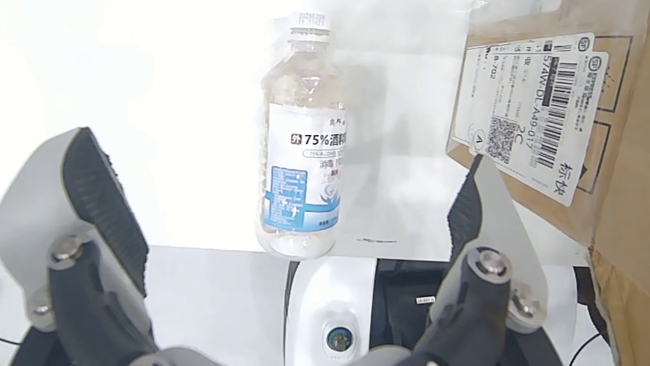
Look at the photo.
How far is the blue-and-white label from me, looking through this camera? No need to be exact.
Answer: Its depth is about 25 centimeters.
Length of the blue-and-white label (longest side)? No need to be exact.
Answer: Around 9 centimeters, longest side.
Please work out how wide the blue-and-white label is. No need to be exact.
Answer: Close to 5 centimeters.
